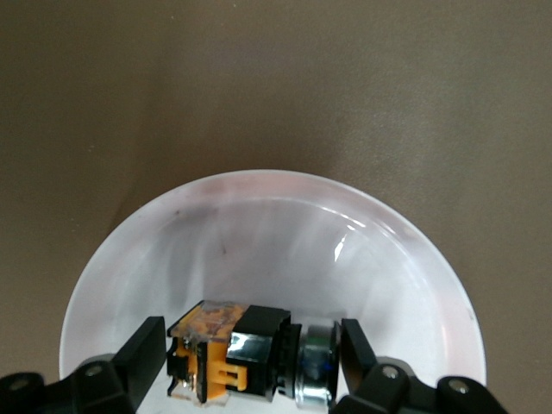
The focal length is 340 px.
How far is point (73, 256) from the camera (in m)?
0.165
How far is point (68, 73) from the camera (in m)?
0.154
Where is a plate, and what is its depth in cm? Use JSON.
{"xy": [302, 243], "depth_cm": 15.4}
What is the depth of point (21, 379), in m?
0.103
